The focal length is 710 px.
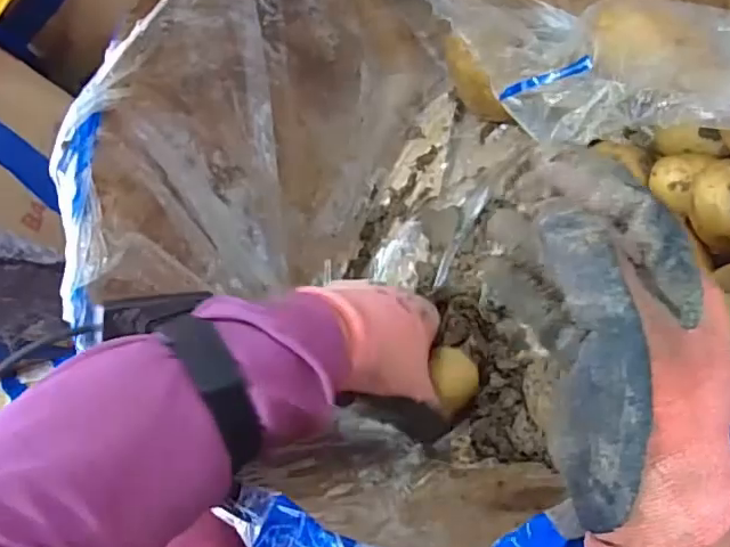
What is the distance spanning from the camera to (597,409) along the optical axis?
0.21 meters

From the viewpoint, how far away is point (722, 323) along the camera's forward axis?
213 mm

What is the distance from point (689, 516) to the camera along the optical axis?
19.2 cm

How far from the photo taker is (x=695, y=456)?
0.20m

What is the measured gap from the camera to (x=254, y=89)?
1.536ft

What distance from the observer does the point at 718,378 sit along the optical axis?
203mm

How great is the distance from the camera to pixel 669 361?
0.20m

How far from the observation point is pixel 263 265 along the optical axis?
51.8 centimetres
